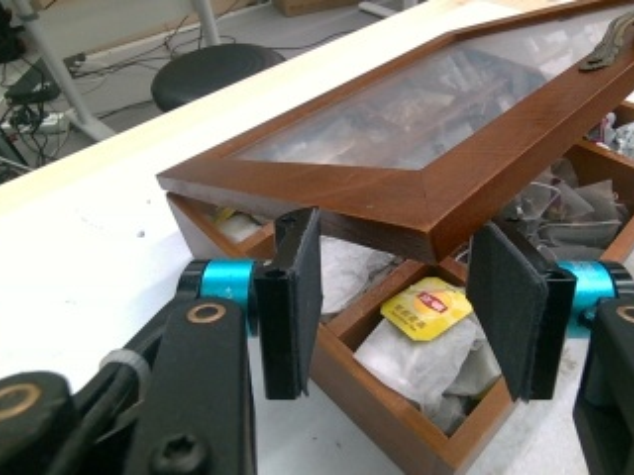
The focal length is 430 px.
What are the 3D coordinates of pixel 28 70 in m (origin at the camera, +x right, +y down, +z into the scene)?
(-1.413, -0.827, 2.257)

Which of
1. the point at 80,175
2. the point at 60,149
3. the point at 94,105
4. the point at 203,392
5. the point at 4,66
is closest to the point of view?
the point at 203,392

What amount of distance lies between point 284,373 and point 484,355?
106 mm

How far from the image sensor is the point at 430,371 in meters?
0.15

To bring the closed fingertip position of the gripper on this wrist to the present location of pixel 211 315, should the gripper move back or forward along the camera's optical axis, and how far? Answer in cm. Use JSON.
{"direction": "back", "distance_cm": 4.1}

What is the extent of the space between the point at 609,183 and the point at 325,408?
0.19m

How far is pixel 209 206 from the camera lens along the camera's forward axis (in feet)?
0.77

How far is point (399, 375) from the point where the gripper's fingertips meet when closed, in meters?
0.06

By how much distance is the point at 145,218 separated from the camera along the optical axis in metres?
0.31

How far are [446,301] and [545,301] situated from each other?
4.06 inches

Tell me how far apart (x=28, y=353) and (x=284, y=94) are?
0.987ft

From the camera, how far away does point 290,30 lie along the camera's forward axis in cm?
236.3

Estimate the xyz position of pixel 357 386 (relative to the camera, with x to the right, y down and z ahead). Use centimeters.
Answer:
(1.5, 5.6, 16.0)

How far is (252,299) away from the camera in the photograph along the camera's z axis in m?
0.08

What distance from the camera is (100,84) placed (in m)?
2.05

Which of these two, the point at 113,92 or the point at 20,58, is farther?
the point at 20,58

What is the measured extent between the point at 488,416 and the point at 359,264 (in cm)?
8.2

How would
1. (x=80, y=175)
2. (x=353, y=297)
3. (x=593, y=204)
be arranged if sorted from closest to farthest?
1. (x=353, y=297)
2. (x=593, y=204)
3. (x=80, y=175)

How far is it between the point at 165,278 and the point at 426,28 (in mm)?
430

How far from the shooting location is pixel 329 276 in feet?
0.62

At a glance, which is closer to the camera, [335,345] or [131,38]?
[335,345]

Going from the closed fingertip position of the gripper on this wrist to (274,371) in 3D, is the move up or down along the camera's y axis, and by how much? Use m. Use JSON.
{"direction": "down", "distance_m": 0.018}

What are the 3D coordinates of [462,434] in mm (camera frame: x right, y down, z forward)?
(48, 65, 137)

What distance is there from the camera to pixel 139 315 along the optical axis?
25.2 centimetres

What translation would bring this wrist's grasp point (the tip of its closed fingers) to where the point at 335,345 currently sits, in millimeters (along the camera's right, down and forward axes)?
(-13, 34, 52)

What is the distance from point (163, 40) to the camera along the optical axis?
7.699 ft

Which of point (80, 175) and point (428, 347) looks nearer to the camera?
point (428, 347)
